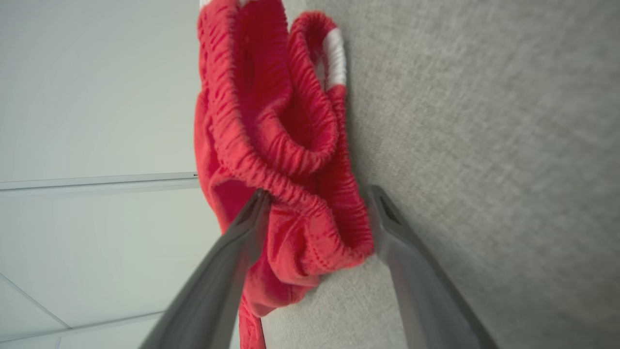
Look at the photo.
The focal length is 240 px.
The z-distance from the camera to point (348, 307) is 12 centimetres.
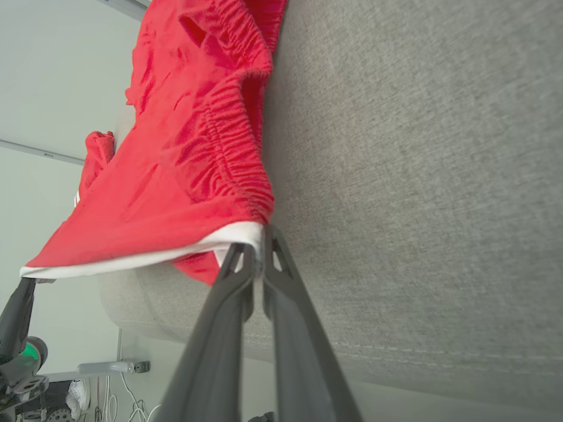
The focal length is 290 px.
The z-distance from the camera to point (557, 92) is 8 centimetres.
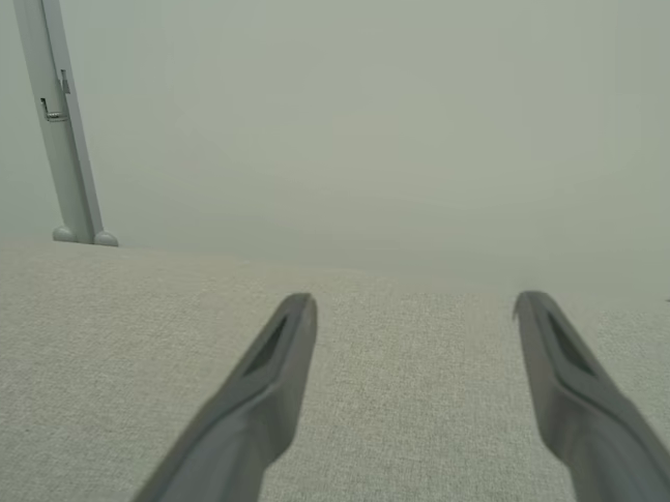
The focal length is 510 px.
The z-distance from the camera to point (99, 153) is 81 centimetres.
